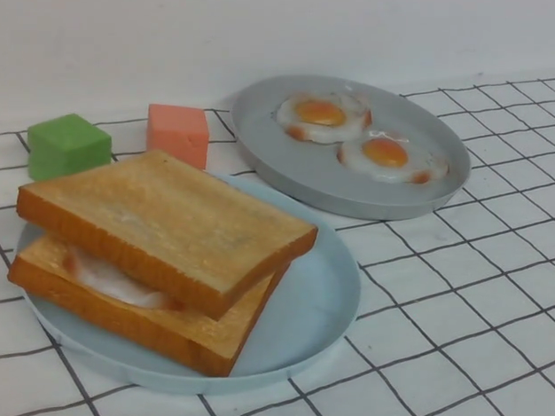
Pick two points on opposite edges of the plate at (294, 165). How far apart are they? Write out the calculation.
Physical size ≈ 18.8 cm
Opposite edges: (232, 109), (461, 186)
Size in pixels = sqrt((461 - 232)^2 + (186 - 109)^2) = 242 px
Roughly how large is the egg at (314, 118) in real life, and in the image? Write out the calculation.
Physical size ≈ 8.0 cm
Opposite edges: (276, 118), (371, 118)
Size in pixels = 371 - 276 = 95 px
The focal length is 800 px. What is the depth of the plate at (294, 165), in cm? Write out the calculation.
Depth = focal length * physical size / size in pixels = 800 * 18.8 / 242 = 62.1 cm
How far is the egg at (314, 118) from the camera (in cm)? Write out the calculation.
Depth = focal length * physical size / size in pixels = 800 * 8.0 / 95 = 67.4 cm
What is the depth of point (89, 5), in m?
0.528
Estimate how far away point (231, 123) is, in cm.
63.1
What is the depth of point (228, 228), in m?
0.449
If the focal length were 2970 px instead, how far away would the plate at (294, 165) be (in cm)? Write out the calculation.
Depth = focal length * physical size / size in pixels = 2970 * 18.8 / 242 = 230.7 cm
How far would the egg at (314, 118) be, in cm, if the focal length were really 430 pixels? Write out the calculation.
Depth = focal length * physical size / size in pixels = 430 * 8.0 / 95 = 36.2 cm
